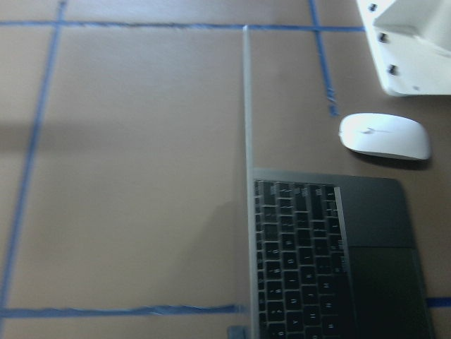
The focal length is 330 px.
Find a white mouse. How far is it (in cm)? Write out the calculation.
Position in the image: (378, 134)
Endpoints: (340, 129), (428, 141)
Size in the image = √((428 − 340)² + (141 − 129)²) = 89 px
Real size ≈ 11.4 cm
Distance = focal length × real size ÷ size in the image = 330 × 11.4 ÷ 89 = 42.3 cm
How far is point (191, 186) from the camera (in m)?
0.402
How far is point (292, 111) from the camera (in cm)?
45.0
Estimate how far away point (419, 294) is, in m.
0.357
